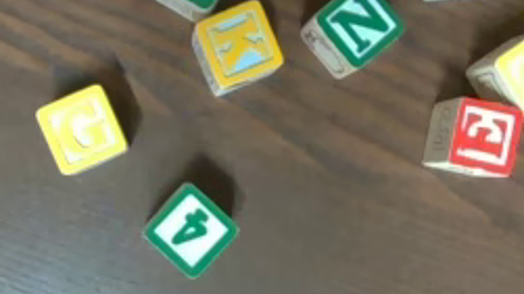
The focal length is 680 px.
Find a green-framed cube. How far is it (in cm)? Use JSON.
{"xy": [188, 230], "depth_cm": 28.8}
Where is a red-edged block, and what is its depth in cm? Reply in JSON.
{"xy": [477, 126], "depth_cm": 29.3}
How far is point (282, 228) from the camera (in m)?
0.320
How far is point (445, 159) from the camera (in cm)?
29.7
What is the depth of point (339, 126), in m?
0.321
